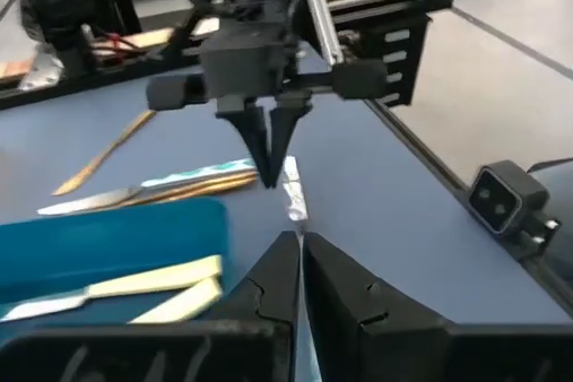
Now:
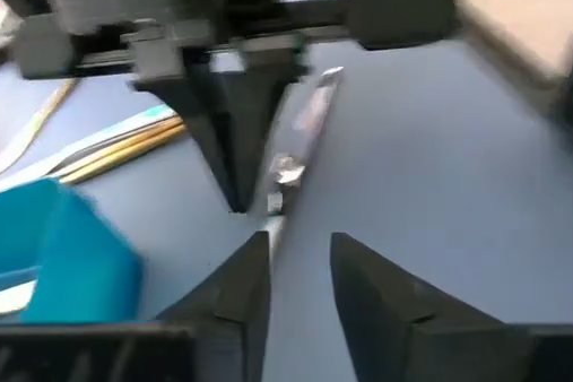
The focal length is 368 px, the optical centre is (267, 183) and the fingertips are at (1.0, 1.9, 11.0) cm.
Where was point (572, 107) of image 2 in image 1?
[473, 197]
